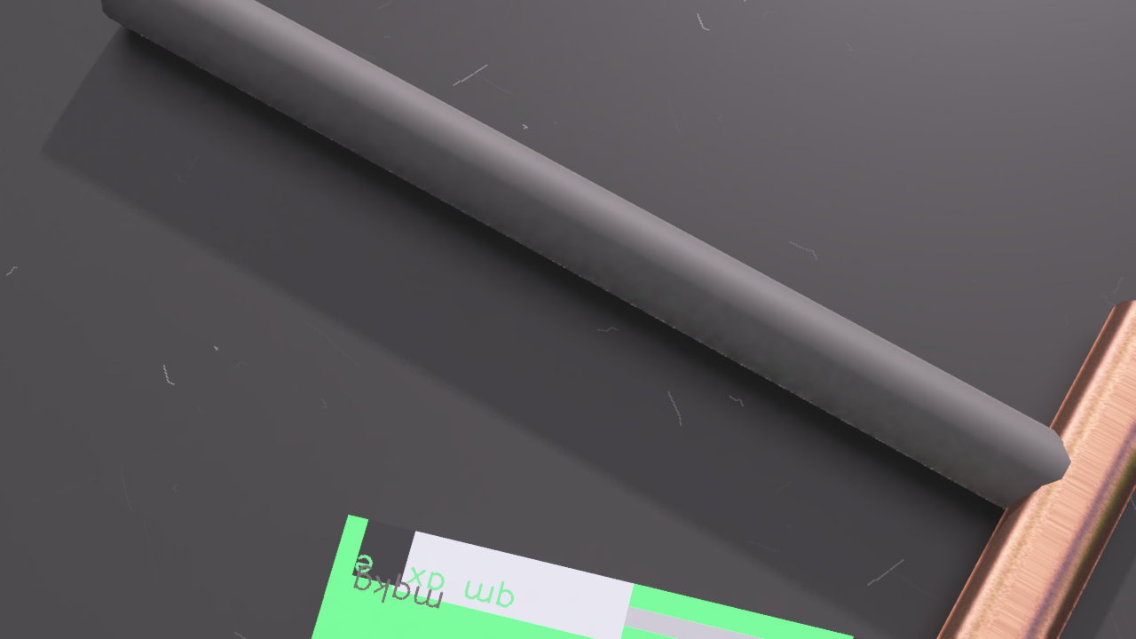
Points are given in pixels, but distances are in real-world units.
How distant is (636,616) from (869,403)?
0.084 m

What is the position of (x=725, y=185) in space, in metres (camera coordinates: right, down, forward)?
(0.046, -0.039, 0.574)

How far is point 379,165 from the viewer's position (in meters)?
0.566

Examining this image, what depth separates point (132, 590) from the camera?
20.74 inches

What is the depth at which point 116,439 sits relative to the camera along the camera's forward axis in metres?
0.543

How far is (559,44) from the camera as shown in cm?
59.2

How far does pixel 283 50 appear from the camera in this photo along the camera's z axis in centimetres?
56.1

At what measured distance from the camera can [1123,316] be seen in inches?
21.12

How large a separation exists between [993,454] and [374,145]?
0.626ft

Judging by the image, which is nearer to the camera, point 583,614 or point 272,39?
point 583,614

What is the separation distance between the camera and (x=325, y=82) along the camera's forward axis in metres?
0.558

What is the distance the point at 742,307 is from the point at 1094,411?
0.318 feet

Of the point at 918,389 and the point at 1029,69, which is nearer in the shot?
the point at 918,389

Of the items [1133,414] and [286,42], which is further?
[286,42]

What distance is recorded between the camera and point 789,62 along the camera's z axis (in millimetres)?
590

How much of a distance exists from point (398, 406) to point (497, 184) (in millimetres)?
68

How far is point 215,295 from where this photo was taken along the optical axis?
56.0 centimetres

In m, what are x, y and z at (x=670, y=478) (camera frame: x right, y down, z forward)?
(0.028, 0.044, 0.540)

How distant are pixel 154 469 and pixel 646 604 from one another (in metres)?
0.140

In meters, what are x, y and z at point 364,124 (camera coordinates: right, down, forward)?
(-0.057, -0.055, 0.556)

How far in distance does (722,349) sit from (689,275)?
2.2 cm
